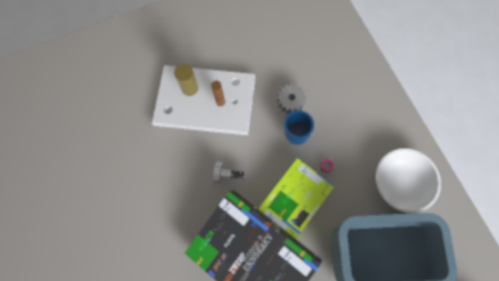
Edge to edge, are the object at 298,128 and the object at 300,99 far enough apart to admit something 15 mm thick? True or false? false
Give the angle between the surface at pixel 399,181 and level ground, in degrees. 0
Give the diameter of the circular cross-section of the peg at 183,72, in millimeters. 25
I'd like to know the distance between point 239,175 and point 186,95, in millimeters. 137
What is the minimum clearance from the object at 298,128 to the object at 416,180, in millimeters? 95
